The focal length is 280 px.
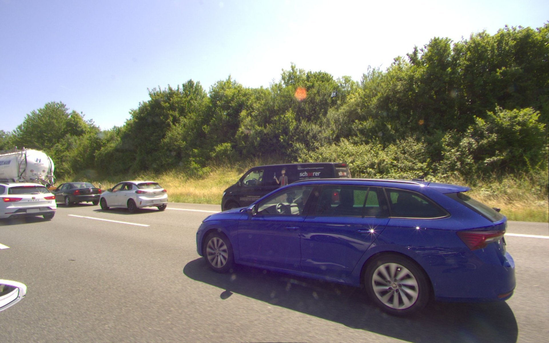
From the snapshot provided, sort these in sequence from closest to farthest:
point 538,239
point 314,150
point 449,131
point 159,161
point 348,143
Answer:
1. point 538,239
2. point 449,131
3. point 348,143
4. point 314,150
5. point 159,161

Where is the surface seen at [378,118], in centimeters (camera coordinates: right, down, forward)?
(825, -448, 2233)

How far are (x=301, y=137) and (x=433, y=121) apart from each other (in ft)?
31.5

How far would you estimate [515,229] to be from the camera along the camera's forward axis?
9.05 feet

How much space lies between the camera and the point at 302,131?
23.6 meters

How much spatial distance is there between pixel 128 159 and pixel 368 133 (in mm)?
29456

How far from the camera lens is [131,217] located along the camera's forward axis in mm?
11381

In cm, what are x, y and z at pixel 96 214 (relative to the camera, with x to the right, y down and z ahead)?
(-794, 160, 1252)

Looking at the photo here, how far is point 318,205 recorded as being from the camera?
3.63 metres

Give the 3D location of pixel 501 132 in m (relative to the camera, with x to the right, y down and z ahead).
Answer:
(12.09, -2.26, 14.99)

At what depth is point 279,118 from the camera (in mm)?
25139

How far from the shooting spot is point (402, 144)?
17.6 meters

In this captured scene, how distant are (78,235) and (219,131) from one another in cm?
2306

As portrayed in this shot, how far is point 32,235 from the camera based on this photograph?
7.80m

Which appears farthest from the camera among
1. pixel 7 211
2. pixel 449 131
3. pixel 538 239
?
pixel 449 131

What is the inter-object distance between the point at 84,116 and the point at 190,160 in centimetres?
4267

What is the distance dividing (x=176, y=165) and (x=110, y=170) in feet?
39.3

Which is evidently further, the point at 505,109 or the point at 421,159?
the point at 505,109

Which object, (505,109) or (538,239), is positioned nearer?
(538,239)

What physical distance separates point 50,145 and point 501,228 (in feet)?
205

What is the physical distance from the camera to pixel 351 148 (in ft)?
67.1

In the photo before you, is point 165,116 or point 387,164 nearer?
point 387,164

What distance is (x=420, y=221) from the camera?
298 cm
